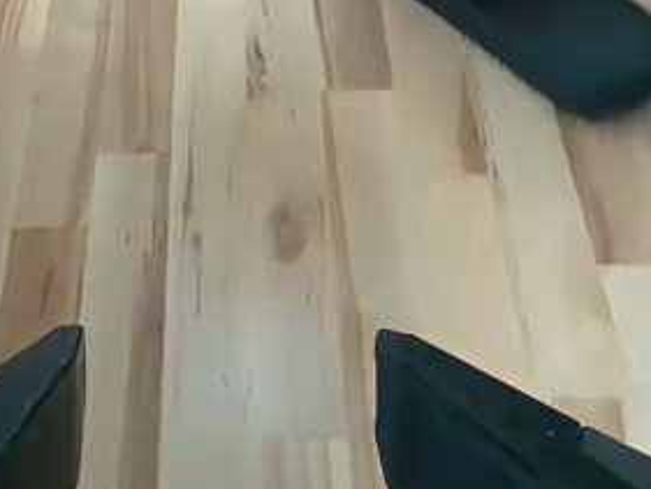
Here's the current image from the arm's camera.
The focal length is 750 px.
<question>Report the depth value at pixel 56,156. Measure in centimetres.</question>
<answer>Depth: 41.7 cm.</answer>
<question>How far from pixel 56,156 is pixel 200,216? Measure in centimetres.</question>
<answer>Roughly 9.5 cm.</answer>
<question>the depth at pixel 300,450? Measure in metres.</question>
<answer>Looks like 0.349 m.</answer>
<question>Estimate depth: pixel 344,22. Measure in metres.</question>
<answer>About 0.490 m from the camera.</answer>
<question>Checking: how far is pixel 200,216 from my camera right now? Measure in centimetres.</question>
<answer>I'd say 40.6 cm.</answer>
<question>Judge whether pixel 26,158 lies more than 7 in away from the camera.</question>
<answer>Yes.</answer>
